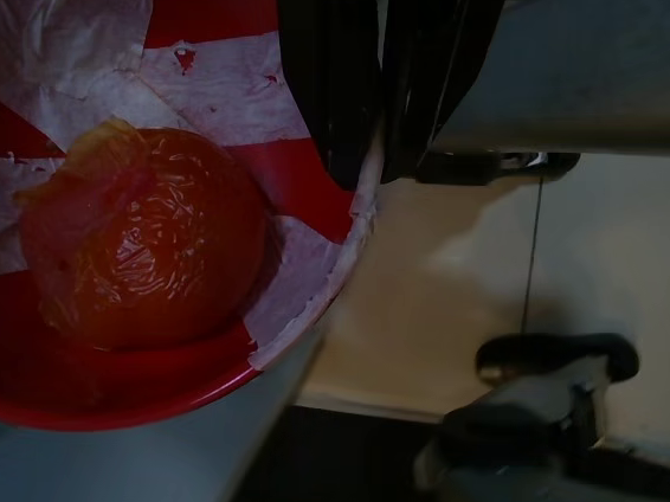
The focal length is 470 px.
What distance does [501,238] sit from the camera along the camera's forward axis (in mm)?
617

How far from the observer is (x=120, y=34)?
0.15 metres

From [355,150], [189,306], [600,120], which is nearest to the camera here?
[355,150]

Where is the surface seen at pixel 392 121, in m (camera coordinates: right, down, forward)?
(0.010, -0.023, 0.082)

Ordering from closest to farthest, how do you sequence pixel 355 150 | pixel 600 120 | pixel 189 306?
pixel 355 150 → pixel 189 306 → pixel 600 120

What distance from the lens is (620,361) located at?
603 mm

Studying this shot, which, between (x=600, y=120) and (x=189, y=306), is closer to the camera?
(x=189, y=306)

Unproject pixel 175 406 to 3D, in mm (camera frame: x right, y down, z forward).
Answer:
(-35, 34, 103)

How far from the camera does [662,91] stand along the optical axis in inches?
6.10

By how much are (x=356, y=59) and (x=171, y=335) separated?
0.08 metres

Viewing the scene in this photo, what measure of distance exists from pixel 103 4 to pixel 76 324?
0.323 ft

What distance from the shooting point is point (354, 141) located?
0.08m

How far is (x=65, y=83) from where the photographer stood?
0.486ft

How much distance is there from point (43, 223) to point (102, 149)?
0.03 meters

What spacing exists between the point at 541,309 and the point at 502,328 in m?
0.06

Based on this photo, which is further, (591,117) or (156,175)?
(591,117)

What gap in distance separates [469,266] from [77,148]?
0.57 meters

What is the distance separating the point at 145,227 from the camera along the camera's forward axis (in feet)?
0.39

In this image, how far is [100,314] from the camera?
0.12m

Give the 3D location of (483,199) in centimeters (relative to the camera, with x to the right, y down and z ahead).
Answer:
(19.0, -6.6, 60.6)

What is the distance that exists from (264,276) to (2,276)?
0.262 feet

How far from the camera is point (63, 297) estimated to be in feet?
0.39

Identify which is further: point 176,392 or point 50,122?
point 50,122
